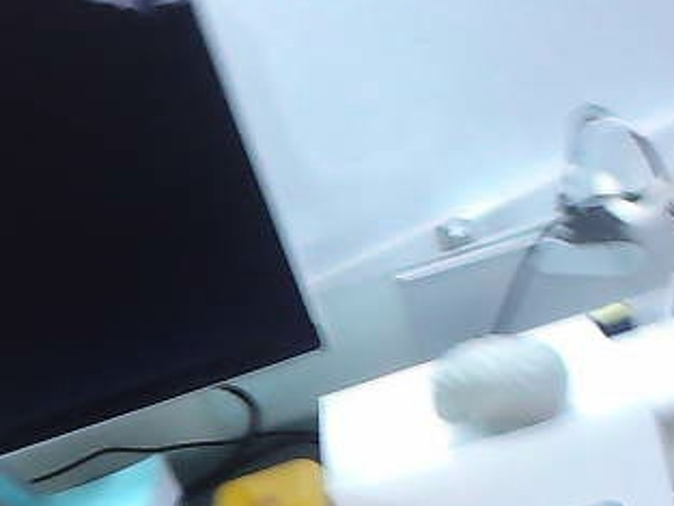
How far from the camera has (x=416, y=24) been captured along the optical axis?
0.684m

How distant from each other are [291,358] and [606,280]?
245 mm

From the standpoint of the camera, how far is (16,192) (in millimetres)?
496

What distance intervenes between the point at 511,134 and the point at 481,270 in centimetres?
10.4

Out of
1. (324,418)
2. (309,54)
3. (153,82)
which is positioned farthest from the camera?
(309,54)

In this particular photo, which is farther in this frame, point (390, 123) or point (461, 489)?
point (390, 123)

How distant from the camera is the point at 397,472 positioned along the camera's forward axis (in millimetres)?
499

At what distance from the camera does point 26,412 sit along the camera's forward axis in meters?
0.523

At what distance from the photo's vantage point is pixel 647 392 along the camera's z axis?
493mm

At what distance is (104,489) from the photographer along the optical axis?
655mm

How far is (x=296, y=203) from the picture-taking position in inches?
27.84

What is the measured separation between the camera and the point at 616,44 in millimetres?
698

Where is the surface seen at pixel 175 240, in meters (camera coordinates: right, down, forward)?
(-0.082, -0.006, 0.503)

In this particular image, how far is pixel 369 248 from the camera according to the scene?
2.358 ft

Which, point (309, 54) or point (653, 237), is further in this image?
point (309, 54)

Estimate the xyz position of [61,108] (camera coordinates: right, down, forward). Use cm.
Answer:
(-13.3, -6.9, 48.7)

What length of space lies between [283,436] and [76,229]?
0.263m

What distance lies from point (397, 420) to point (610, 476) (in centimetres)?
12.6

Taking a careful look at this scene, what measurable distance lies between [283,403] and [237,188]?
0.262m

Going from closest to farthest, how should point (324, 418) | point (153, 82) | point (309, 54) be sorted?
point (153, 82)
point (324, 418)
point (309, 54)

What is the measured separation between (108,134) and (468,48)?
0.973 feet

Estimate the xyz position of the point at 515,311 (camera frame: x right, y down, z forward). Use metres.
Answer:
(0.121, 0.039, 0.661)
